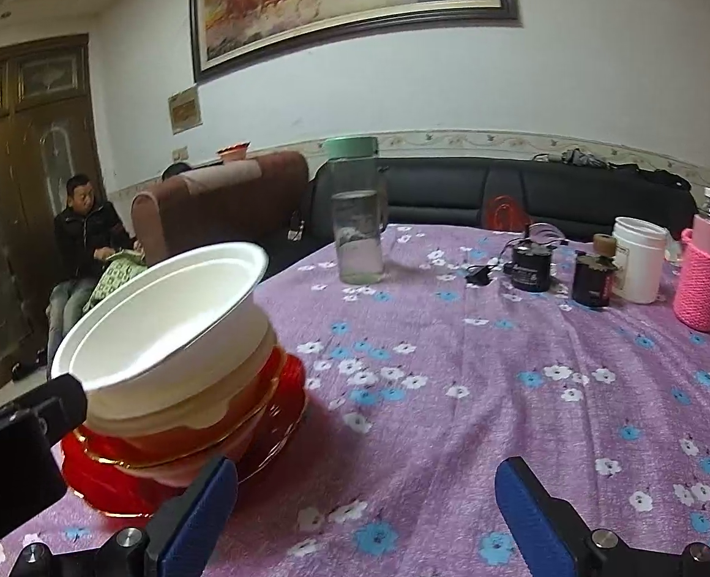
The depth of the point at <292, 243> is 1.65 m.
From the viewpoint of this photo, the point at <433, 328> is 0.40 m away.
The segment joining the point at <393, 41> and the point at <292, 243> has a length of 1.14 m.
The point at <44, 294> appears at a camera distance of 2.24 m.
The segment joining the point at <44, 294> and the point at <530, 134> has a length of 3.38 m.
The point at <388, 483> sits deeper in the scene than the point at <458, 565>, by 0.06 m.
The camera sees the point at <393, 41> at a depth of 1.57 m.
